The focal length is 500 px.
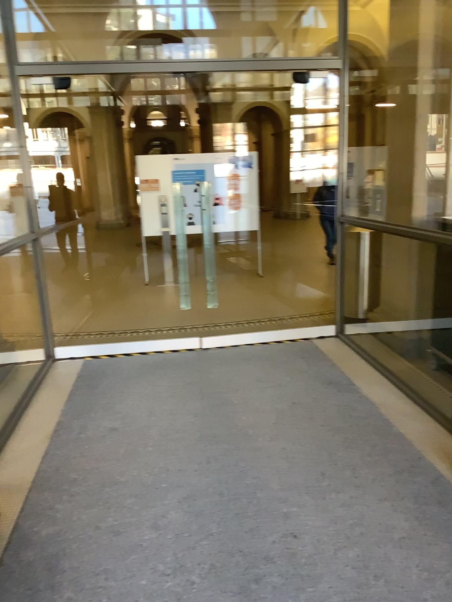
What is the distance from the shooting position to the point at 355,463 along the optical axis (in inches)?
106

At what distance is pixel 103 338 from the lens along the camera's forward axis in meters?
4.70

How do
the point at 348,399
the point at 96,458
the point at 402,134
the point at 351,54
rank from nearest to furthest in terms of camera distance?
the point at 96,458 < the point at 348,399 < the point at 402,134 < the point at 351,54

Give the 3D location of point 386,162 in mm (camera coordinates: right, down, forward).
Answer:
(1348, -1107, 4184)

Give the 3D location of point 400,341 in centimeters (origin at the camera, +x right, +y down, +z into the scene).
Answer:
(154, 41, 440)

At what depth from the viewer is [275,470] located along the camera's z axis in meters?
2.66

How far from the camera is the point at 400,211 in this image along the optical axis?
414cm

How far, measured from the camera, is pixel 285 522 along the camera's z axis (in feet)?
7.39

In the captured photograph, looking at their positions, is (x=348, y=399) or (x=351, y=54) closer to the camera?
(x=348, y=399)

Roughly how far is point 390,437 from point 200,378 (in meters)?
1.55

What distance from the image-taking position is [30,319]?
500 centimetres

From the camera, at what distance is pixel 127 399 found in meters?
3.57

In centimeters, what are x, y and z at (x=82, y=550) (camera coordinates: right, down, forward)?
(-61, 109, 213)

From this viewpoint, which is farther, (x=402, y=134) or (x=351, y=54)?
(x=351, y=54)

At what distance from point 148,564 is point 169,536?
0.56 ft

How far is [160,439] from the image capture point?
9.88 ft

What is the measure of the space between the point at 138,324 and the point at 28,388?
52.3 inches

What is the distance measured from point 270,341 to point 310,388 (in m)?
1.06

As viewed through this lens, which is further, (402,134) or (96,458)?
(402,134)

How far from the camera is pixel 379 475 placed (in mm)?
2564

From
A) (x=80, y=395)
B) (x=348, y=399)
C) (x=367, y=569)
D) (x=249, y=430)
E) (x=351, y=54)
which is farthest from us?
(x=351, y=54)

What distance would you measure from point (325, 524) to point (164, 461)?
0.97 meters

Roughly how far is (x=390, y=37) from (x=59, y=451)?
396 cm
